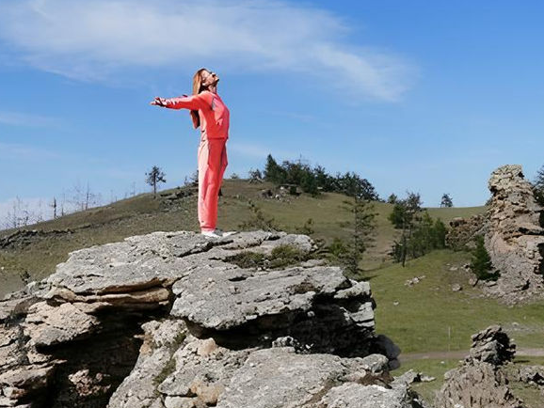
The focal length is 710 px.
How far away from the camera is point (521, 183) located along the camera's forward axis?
5759 centimetres

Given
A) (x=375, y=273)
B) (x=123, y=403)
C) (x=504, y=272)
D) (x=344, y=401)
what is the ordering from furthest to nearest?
(x=375, y=273) > (x=504, y=272) > (x=123, y=403) > (x=344, y=401)

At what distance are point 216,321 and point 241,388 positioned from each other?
1.90 m

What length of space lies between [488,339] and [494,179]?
955 inches

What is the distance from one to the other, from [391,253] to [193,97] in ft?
211

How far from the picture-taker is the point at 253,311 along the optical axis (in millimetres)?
14325

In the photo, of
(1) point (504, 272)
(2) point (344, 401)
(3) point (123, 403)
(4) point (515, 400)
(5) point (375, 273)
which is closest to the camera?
(2) point (344, 401)

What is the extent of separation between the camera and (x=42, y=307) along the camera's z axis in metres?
16.7

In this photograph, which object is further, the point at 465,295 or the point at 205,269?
the point at 465,295

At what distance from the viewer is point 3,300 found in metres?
19.3

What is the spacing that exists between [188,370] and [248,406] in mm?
2368

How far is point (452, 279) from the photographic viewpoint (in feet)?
197

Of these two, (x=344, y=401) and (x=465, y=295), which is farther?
(x=465, y=295)

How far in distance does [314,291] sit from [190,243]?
4.10 metres

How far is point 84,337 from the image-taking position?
15911mm

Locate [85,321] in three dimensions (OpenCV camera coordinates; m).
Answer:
(-4.32, 2.74, 16.00)

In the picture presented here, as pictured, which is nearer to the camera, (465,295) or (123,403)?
(123,403)

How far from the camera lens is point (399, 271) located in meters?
66.5

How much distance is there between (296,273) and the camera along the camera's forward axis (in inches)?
656

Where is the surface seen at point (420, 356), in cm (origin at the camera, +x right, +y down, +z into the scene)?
(844, 894, 4265)

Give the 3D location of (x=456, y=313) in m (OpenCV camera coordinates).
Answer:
(12.77, 7.88, 52.67)

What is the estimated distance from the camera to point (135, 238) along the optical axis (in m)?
19.5

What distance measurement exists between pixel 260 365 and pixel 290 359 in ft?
1.89
